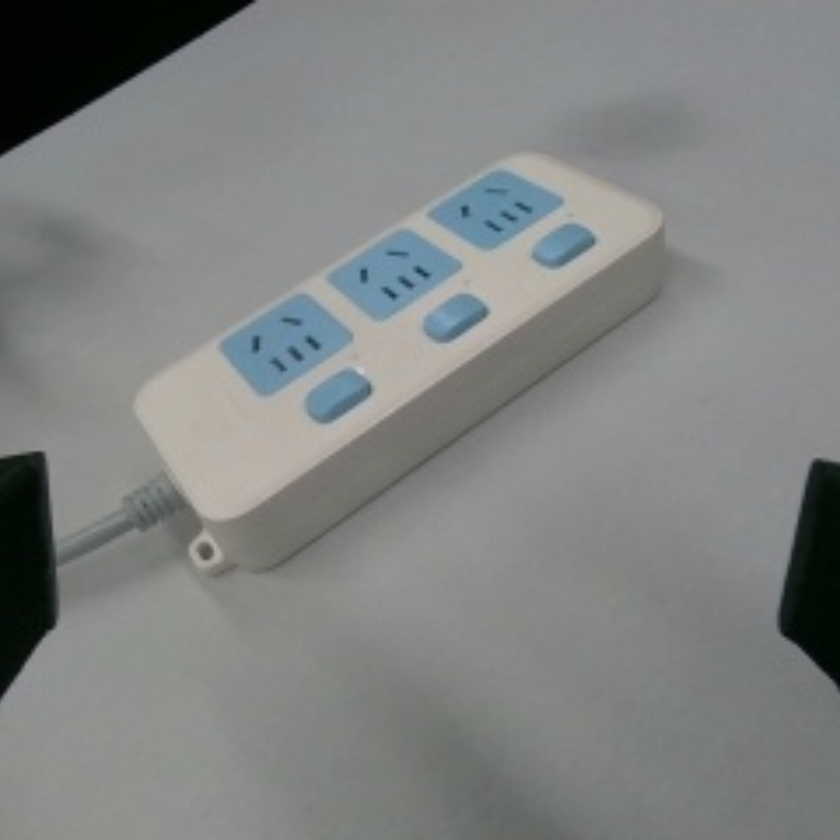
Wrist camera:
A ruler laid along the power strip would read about 16 cm.
